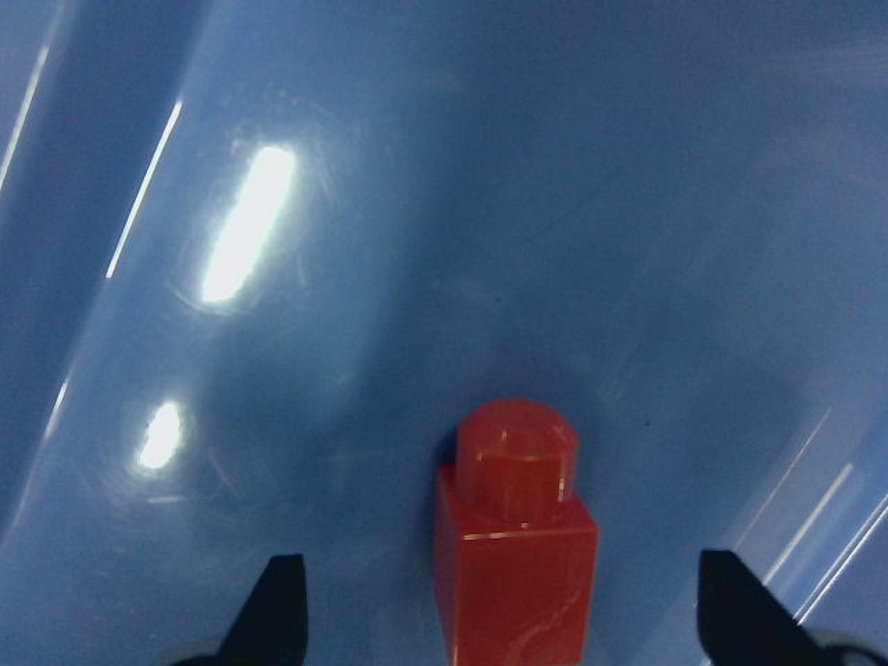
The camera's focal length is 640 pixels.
Q: For alignment with the red block at (515, 554), how should the TCP move across and up or down in its own frame (inches)?
A: Approximately 0.1 inches right and 0.4 inches up.
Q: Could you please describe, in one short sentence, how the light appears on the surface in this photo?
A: Bright white glare spots and thin streaks of light reflect off the glossy surface.
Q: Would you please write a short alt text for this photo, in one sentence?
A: A red block with a rounded knob on top rests on a shiny blue surface between two dark gripper fingers.
Q: Estimate depth: the red block at (515, 554). Report lengths in inches.
A: Its depth is about 5.6 inches.
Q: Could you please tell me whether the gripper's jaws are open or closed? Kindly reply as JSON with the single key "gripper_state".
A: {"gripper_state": "open"}
